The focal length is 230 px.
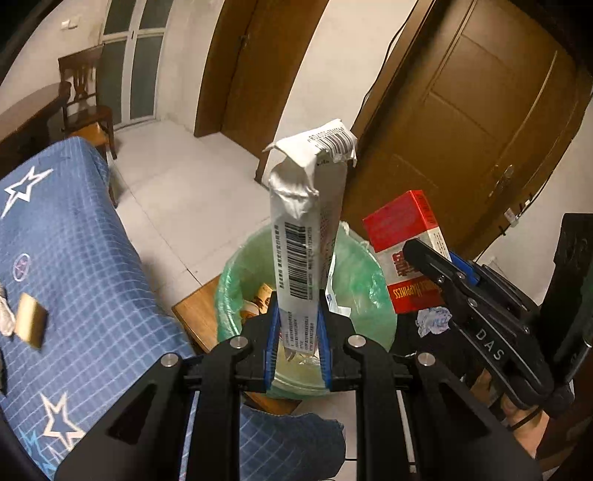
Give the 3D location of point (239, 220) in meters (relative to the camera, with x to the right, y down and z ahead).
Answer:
(-0.338, -0.141, 1.253)

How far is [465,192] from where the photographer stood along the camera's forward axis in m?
0.923

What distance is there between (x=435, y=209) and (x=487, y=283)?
3.862ft

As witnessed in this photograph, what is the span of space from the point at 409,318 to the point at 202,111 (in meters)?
2.067

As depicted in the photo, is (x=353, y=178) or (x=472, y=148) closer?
(x=472, y=148)

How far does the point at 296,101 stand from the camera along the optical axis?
1041 mm

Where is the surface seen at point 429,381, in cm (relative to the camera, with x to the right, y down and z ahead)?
(4.1, 4.3, 5.4)

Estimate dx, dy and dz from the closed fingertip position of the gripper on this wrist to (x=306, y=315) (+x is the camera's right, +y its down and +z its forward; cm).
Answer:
(0.4, 0.1, -1.8)

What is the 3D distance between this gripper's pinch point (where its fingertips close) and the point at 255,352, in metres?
0.057

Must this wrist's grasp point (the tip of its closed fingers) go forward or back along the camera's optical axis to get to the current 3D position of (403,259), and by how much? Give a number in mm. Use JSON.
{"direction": "forward", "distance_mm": 42}

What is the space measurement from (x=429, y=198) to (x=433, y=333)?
0.702m

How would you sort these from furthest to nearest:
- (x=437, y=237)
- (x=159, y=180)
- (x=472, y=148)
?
(x=159, y=180) → (x=472, y=148) → (x=437, y=237)

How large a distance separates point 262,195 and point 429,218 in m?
1.371

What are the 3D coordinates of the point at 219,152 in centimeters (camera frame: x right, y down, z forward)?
(-63.2, -73.7, 161.8)

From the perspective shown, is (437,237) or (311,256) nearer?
(311,256)

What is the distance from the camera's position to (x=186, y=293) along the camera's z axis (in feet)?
2.932

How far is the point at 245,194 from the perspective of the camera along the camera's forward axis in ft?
4.596

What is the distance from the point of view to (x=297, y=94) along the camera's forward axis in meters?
1.013

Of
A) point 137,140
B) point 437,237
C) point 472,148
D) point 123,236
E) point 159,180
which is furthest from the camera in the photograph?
point 137,140

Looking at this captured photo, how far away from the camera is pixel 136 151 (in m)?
1.318

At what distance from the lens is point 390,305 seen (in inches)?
11.57

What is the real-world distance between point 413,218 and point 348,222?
4.396 feet

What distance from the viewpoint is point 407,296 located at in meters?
0.175

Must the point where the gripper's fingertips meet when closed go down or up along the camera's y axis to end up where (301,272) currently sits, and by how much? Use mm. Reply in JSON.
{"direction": "up", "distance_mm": 24}

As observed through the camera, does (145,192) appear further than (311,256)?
Yes

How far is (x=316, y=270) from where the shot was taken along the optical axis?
3.66 inches

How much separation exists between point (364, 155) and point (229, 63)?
51.35 inches
